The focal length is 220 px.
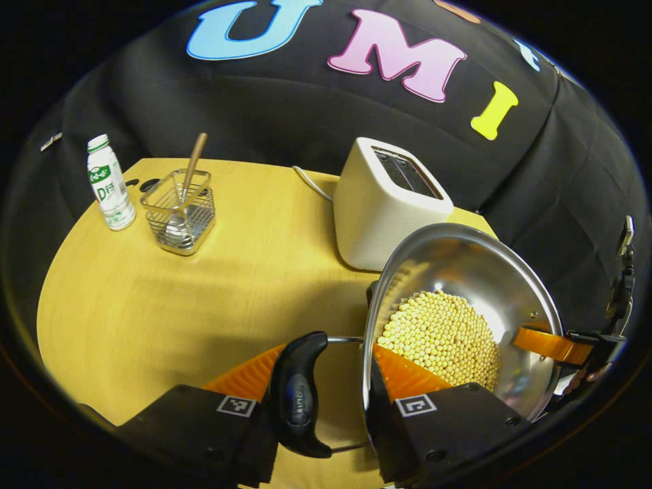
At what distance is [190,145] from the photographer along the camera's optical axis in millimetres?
489

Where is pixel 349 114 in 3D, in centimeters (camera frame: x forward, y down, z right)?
(51.0, -41.2, 6.2)

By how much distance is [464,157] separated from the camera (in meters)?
0.635

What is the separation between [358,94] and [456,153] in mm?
417

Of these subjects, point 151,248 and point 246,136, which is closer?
point 151,248

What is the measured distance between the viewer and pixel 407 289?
20.0 cm

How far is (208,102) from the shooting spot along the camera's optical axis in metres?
0.404

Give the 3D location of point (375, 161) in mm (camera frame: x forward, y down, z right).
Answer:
(289, -135, 69)

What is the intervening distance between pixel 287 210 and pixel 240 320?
255mm

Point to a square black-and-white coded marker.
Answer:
(235, 405)

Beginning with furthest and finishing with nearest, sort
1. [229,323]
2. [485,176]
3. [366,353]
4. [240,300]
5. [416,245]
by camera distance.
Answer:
[485,176] → [240,300] → [229,323] → [416,245] → [366,353]

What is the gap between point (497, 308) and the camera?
207 mm

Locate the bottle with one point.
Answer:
[109, 182]

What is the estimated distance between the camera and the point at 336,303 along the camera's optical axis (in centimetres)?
30.7

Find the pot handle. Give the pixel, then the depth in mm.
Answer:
[297, 394], 76 mm

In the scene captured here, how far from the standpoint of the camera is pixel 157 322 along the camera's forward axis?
7.98 inches

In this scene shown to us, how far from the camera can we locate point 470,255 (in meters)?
0.210

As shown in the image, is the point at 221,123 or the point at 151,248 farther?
the point at 221,123

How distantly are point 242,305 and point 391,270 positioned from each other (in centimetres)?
21.0

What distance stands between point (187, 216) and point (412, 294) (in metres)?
0.296
